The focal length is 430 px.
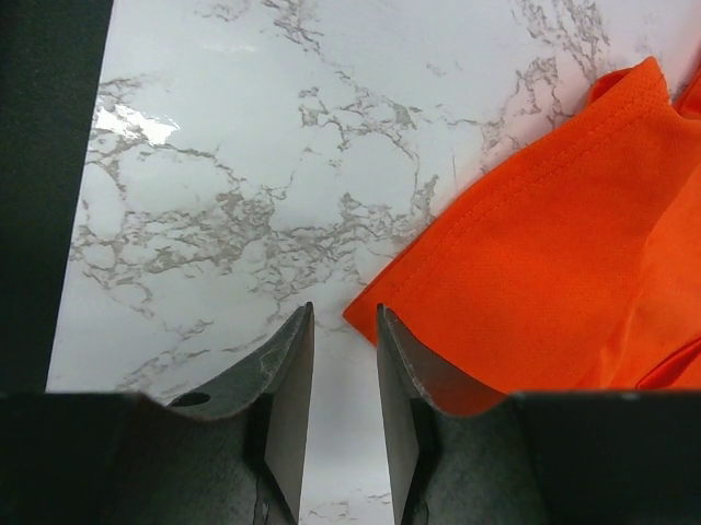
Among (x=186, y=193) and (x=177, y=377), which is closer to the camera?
(x=186, y=193)

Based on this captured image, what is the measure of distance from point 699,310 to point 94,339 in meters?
0.280

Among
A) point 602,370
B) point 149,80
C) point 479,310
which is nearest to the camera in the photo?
point 149,80

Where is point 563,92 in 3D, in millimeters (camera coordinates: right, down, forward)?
(82, -65, 161)

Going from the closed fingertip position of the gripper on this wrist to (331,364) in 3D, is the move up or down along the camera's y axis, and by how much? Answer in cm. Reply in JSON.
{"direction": "down", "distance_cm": 2.2}

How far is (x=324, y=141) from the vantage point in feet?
0.472

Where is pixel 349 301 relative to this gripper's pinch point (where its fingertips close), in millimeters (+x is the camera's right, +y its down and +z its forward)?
(2, -6, 21)

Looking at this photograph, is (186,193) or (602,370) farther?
(602,370)

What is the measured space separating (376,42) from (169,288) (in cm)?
10.7

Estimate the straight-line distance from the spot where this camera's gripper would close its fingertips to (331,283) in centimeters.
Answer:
2.1

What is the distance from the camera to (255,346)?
0.545 feet

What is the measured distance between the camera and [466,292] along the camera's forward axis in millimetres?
177

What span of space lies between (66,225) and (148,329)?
0.044m

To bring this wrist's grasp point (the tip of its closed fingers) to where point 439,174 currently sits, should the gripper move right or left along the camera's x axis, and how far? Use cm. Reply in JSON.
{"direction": "right", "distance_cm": 3.6}

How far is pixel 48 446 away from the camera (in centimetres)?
3.2

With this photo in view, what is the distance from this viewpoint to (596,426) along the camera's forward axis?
3.3 centimetres

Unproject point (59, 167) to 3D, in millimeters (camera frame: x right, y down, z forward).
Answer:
(-86, -29, 126)

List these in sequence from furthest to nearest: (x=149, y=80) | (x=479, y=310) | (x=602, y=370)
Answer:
(x=602, y=370) → (x=479, y=310) → (x=149, y=80)

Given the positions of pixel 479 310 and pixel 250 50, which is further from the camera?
pixel 479 310

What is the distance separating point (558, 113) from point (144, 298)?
168mm

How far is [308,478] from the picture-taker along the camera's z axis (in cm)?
20.0

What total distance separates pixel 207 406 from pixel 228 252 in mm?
84

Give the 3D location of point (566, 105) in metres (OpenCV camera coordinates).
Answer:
(0.084, -0.061, 0.164)

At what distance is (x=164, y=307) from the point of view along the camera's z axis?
0.493 ft

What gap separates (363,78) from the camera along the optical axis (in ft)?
0.458

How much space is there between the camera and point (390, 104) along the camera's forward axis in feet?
0.477

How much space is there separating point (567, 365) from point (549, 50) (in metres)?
0.138
